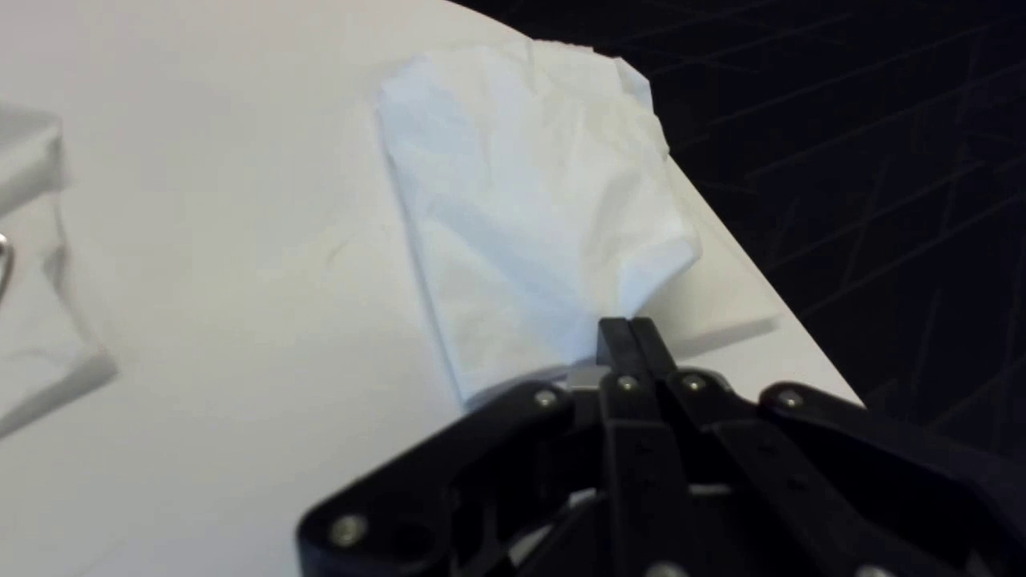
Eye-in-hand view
What would you say the width of the thin white napkin located at [513, 192] is? A rough figure will do.
roughly 9 cm
Checking: how far is the thin white napkin located at [513, 192] from my camera right now? A rough figure will do.
roughly 18 cm
